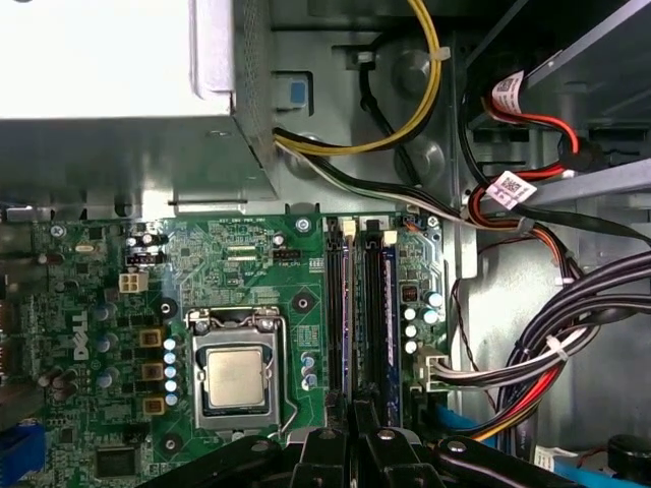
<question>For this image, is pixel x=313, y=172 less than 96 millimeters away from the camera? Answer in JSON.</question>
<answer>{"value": false}</answer>
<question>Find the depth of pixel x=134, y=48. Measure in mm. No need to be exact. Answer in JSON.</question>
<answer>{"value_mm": 81}</answer>
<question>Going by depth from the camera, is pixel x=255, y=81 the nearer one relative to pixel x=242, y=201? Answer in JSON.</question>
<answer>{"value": true}</answer>
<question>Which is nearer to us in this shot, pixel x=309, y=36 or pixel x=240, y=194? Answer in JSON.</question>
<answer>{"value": "pixel x=240, y=194"}</answer>
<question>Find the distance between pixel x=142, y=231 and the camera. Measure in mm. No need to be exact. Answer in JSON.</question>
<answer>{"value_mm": 220}</answer>
